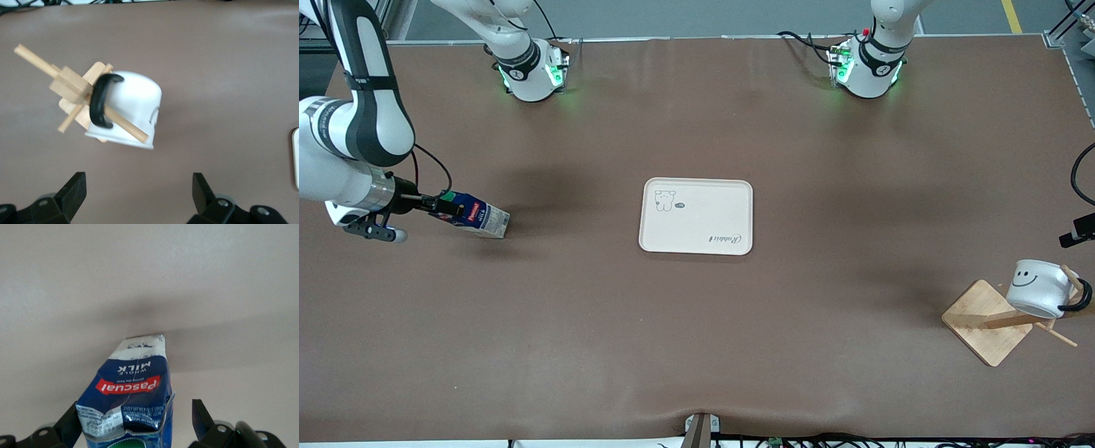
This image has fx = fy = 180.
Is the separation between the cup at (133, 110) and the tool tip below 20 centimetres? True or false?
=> true
